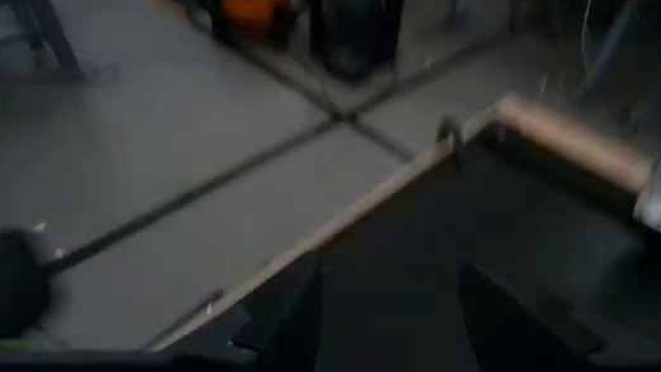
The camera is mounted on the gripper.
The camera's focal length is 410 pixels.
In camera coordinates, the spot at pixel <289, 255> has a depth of 22.2 inches.
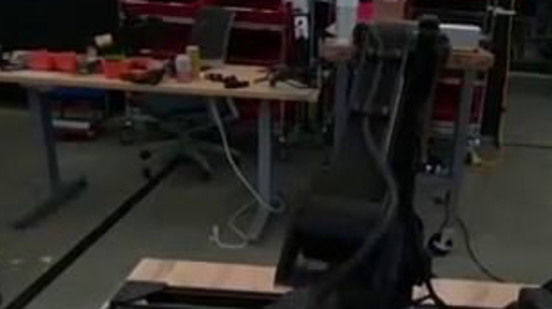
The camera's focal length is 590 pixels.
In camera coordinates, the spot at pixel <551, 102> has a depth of 225.5 inches.
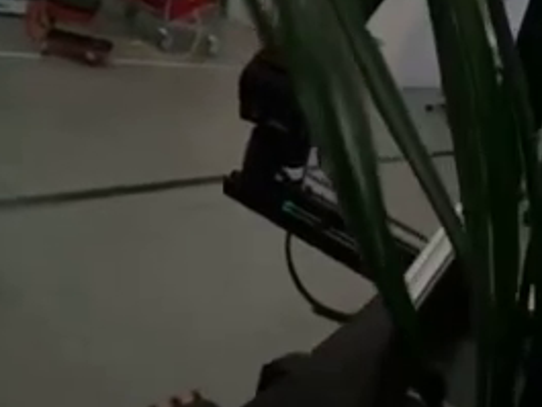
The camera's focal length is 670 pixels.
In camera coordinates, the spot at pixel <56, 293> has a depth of 76.3 inches.
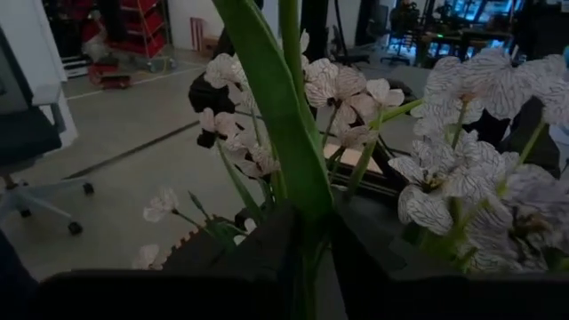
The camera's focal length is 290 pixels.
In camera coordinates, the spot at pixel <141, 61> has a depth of 153.9 inches.
